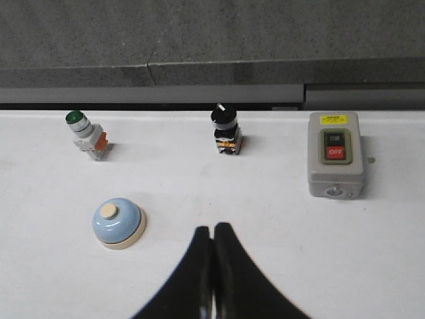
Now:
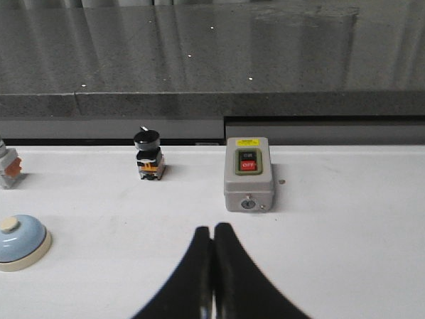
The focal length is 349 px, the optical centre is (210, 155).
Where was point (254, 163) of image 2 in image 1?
[342, 150]
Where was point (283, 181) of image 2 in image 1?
[373, 160]
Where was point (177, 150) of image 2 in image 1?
[253, 117]
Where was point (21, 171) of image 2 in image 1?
[108, 143]
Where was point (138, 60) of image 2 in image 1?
[207, 12]
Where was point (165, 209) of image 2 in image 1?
[246, 190]
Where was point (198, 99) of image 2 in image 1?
[278, 68]
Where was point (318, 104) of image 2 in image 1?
[420, 70]
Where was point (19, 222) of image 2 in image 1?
[117, 208]
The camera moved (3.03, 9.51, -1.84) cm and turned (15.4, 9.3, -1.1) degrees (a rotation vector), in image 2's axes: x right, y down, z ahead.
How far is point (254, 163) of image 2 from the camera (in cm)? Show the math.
Same point in image 1: (342, 150)
Lens distortion: small
Corrected for the turn = (342, 150) rotated by (-15.4, -9.3, 1.1) degrees = (283, 246)
Disparity in y = 246 - 163 = 83 px
Pixels from centre = 246 - 155 = 91 px
Depth = (focal length * move down - pixels from centre * move ahead) / disparity = (349 * 9.51 - 91 * (-1.84)) / 83 = (3318.99 - (-167.44)) / 83 = 3486.43 / 83 = 42.0 cm
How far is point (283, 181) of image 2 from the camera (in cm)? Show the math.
Same point in image 1: (373, 160)
Lens distortion: small
Corrected for the turn = (373, 160) rotated by (-15.4, -9.3, 1.1) degrees = (312, 256)
Disparity in y = 256 - 181 = 75 px
Pixels from centre = 256 - 155 = 101 px
Depth = (focal length * move down - pixels from centre * move ahead) / disparity = (349 * 9.51 - 101 * (-1.84)) / 75 = (3318.99 - (-185.84)) / 75 = 3504.83 / 75 = 46.7 cm
